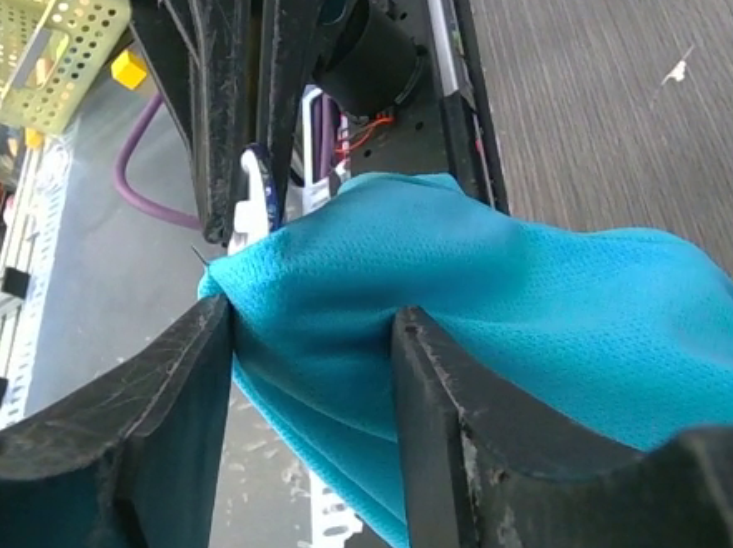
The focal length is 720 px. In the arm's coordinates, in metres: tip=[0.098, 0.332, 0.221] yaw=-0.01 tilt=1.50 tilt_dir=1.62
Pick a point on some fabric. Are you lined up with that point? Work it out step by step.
Fabric: at (600, 359)
Going straight down, the gripper lands at: (648, 506)
Gap right in the picture ≈ 0.047 m, after correcting for the viewing angle (in raw pixels, the point is left of the landing spot)
Gap up in the picture ≈ -0.014 m, after correcting for the viewing angle (in raw pixels, the point is above the landing spot)
Picture right, in the arm's axes = (cos(yaw), sin(yaw)) = (cos(-0.01), sin(-0.01)) = (1.000, -0.010)
Picture up, in the arm's axes = (-sin(yaw), cos(yaw)) = (0.010, 1.000)
Move = gap right × picture right + gap up × picture up = 0.047 × (1.000, -0.010) + (-0.014) × (0.010, 1.000) = (0.047, -0.014) m
Target = tip + move = (0.098, 0.332) + (0.047, -0.014) = (0.145, 0.318) m
Length of the move = √(0.047² + (-0.014)²) = 0.049 m
Lined up (within 0.02 m)? 0.049 ≥ 0.02, so no
